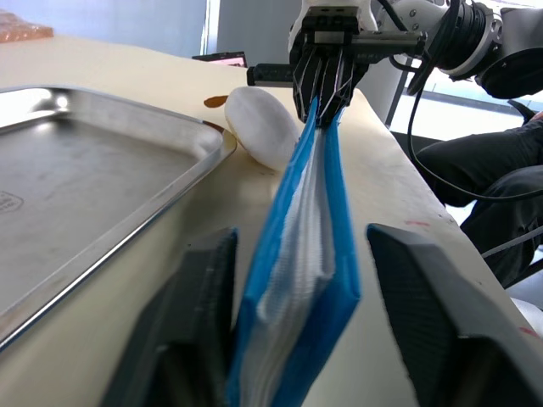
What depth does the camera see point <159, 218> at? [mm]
around 201 mm
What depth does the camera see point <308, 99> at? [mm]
around 192 mm
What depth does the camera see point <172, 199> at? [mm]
around 196 mm
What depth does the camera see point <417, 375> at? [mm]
around 70 mm
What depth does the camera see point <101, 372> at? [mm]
around 120 mm
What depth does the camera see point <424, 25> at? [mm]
around 275 mm
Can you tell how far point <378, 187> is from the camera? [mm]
around 287 mm
